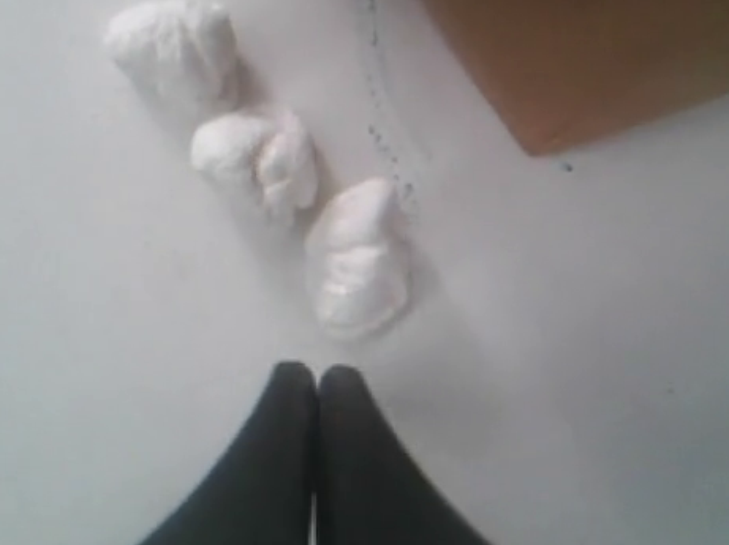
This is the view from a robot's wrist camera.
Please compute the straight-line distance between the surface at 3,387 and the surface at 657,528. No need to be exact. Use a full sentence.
As the crow flies, the surface at 3,387 to the surface at 657,528 is 13 centimeters.
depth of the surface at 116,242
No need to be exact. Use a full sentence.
The surface at 116,242 lies at roughly 14 centimeters from the camera.
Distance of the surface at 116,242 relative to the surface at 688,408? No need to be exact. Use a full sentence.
The surface at 688,408 and the surface at 116,242 sit about 11 centimeters from each other.
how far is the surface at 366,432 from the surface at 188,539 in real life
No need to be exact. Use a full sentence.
The 3D distance between the surface at 188,539 and the surface at 366,432 comes to 3 centimeters.
